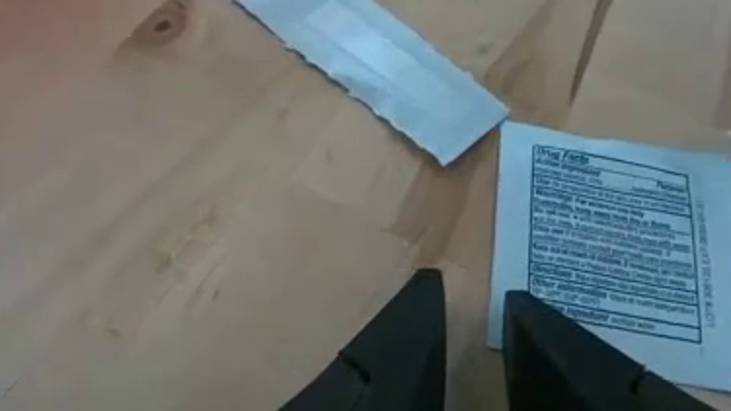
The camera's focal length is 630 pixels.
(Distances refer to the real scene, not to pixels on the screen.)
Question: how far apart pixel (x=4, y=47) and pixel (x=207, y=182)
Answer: 2 inches.

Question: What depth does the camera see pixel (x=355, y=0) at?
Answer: 6 inches.

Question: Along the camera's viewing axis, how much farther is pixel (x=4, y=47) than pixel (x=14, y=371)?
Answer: 1 inch.

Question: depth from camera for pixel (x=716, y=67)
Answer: 6 inches.

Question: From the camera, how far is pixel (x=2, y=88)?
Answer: 5 inches.

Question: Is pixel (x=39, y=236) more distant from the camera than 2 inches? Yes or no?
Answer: Yes.

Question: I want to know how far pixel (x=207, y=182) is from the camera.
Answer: 5 inches.

